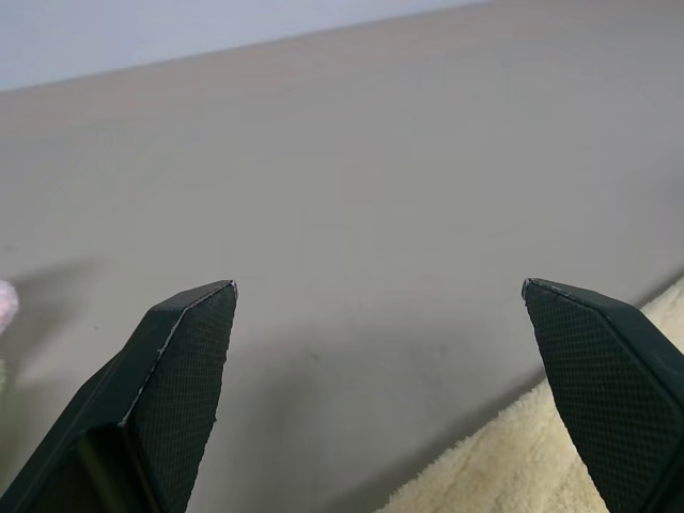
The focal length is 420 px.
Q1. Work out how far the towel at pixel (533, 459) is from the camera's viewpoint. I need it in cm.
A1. 13.3

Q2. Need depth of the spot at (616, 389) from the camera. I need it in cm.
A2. 6.9

